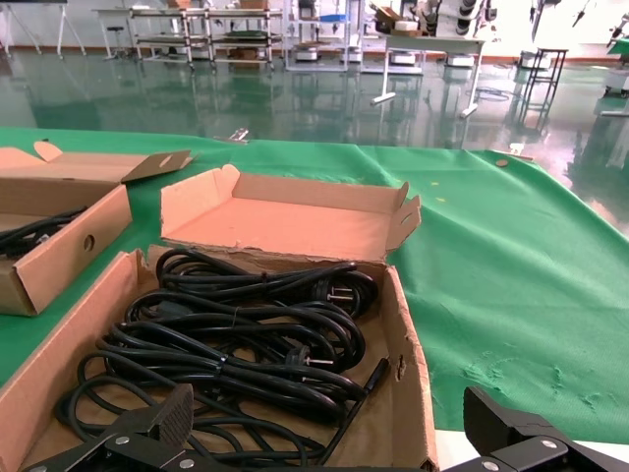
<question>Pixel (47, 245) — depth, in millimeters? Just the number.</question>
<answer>345</answer>
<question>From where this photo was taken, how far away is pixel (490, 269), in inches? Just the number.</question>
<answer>15.7</answer>
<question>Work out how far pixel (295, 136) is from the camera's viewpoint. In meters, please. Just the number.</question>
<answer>2.995</answer>
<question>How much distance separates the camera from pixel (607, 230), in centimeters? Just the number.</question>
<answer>46.3</answer>
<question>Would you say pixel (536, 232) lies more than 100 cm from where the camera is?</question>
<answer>no</answer>
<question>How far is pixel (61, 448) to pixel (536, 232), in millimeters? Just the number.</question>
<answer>500</answer>
